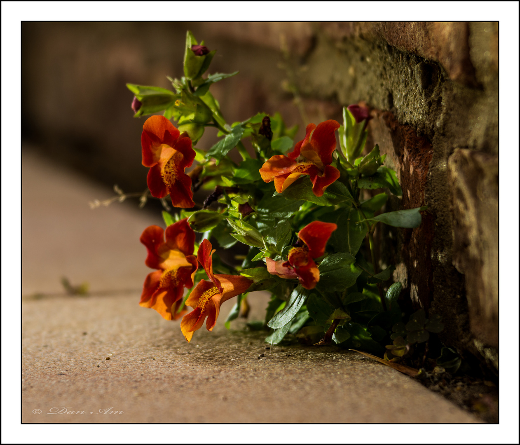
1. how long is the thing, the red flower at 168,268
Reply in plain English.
The longest side of the red flower at 168,268 is approximately 3.8 cm.
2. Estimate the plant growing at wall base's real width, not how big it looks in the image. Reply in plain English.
The real width of the plant growing at wall base is roughly 11.3 cm.
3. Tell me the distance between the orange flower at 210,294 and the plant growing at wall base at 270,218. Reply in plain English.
The real-world distance between the orange flower at 210,294 and the plant growing at wall base at 270,218 is approximately 4.0 cm.
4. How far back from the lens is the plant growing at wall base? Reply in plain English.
From the viewpoint of this photo, the plant growing at wall base is 28.0 cm away.
